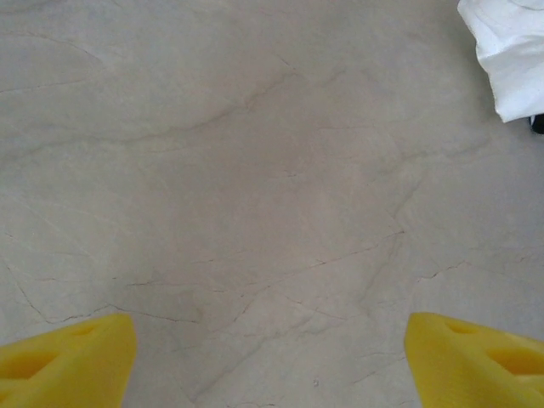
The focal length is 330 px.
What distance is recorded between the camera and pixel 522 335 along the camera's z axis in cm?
34.9

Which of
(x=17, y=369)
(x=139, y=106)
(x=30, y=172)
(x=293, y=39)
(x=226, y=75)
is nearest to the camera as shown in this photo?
(x=17, y=369)

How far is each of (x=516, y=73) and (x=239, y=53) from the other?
317 mm

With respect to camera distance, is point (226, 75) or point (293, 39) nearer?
point (226, 75)

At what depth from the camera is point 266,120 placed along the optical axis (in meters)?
0.295

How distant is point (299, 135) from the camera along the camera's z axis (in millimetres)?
304

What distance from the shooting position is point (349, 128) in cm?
32.8

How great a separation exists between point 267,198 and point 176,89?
0.116 metres

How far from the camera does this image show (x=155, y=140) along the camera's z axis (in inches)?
10.04

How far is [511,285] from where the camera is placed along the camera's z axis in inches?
14.20

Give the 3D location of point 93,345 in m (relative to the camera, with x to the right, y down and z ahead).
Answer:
(-0.039, 0.032, 0.074)

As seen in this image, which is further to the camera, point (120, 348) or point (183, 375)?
point (183, 375)

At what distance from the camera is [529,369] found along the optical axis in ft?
0.230

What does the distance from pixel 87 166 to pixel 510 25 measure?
44.6 centimetres

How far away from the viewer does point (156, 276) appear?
23.2cm

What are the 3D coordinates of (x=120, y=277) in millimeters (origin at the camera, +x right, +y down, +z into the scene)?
(-99, 49, 224)

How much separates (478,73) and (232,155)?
1.206 ft

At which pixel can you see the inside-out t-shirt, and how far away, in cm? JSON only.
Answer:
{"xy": [510, 59], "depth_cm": 37.2}
